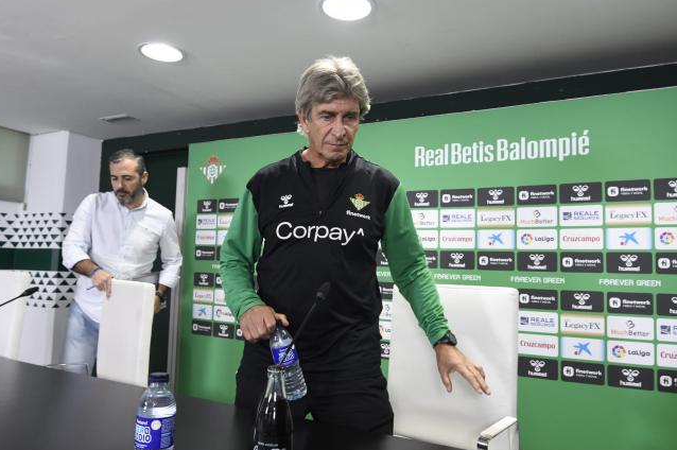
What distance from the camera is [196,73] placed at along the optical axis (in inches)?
120

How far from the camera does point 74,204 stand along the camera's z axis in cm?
458

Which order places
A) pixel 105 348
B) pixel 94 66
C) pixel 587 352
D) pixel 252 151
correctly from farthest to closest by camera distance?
pixel 252 151 > pixel 94 66 > pixel 587 352 > pixel 105 348

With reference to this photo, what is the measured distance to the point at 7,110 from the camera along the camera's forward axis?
394 cm

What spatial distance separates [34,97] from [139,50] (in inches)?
54.7

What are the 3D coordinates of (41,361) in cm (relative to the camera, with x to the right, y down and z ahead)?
(-261, 120, 439)

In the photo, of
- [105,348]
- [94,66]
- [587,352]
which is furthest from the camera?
[94,66]

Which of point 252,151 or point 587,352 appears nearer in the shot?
point 587,352

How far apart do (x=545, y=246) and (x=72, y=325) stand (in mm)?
2880

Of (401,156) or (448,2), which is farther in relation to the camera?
(401,156)

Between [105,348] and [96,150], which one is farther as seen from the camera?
[96,150]

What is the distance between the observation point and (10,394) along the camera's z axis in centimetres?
130

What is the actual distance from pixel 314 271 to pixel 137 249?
7.72 feet

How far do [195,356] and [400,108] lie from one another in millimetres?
2320

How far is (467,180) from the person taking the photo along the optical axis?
113 inches

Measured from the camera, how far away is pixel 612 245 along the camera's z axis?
97.7 inches

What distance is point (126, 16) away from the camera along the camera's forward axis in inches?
92.2

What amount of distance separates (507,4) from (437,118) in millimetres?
907

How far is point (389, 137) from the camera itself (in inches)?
124

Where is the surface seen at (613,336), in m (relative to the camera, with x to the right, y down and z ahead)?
(1.36, 0.55, 2.46)

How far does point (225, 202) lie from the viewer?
3697 mm

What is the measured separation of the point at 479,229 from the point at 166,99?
2.34 m

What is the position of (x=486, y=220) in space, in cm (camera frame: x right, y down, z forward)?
(84, -3, 280)
